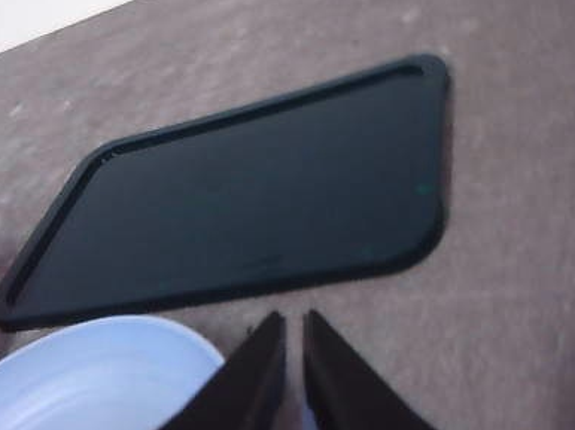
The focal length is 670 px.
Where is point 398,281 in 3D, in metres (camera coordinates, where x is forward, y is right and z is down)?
(0.281, 0.046, 0.028)

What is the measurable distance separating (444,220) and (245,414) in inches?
8.70

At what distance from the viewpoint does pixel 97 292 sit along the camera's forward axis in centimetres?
36.3

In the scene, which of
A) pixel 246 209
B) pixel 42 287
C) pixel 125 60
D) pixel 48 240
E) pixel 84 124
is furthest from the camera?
pixel 125 60

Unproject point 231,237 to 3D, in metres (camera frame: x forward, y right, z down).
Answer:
(0.345, -0.028, 0.011)

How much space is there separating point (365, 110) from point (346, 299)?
5.18 inches

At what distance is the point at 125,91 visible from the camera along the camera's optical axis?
1.884 feet

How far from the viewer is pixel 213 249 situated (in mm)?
345

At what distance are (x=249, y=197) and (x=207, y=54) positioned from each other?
23.3cm

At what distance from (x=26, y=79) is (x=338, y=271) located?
56.1 centimetres

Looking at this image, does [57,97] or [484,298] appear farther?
[57,97]

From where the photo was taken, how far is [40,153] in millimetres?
553

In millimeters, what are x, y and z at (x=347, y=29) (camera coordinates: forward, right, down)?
(471, 43, -133)

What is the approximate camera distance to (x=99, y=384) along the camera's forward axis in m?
0.308

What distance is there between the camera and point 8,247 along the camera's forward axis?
1.499 ft

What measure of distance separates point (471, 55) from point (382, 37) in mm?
79

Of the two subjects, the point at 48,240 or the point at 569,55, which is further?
the point at 48,240

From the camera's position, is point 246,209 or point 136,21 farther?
point 136,21

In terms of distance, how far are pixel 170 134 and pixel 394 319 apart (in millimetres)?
245

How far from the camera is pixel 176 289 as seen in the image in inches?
12.98

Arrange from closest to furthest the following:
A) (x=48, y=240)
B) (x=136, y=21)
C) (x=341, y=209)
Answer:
(x=341, y=209)
(x=48, y=240)
(x=136, y=21)

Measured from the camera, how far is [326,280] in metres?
0.297

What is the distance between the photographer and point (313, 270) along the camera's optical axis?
0.298 metres
